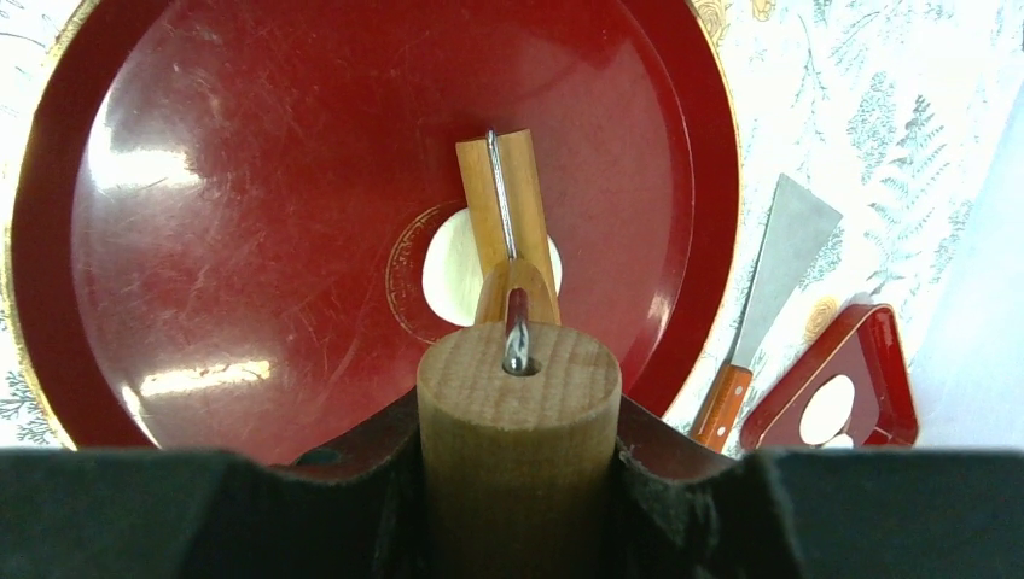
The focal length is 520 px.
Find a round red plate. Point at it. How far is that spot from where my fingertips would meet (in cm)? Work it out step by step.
Where the fingertips would meet: pixel (514, 359), depth ≈ 14.9 cm
Round red plate: pixel (239, 192), depth ≈ 18.9 cm
Ahead = object depth − fingertip depth = 18.9 − 14.9 = 4.0 cm
Right of the fingertips ≈ -10.0 cm
Down from the fingertips ≈ -5.6 cm
Straight-line distance = √(ahead² + right² + down²) = √(4.0² + (-10.0)² + (-5.6)²) = 12.1 cm
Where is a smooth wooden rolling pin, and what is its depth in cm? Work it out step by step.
Location: (517, 379)
Edges: (419, 404), (619, 402)
Size in the image = √((619 − 419)² + (404 − 402)²) = 200 px
Real size ≈ 3.1 cm
Depth = focal length × real size / size in the image = 520 × 3.1 / 200 = 8.1 cm
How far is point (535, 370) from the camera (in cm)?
8.9
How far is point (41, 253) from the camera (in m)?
0.157
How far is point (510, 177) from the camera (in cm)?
19.9
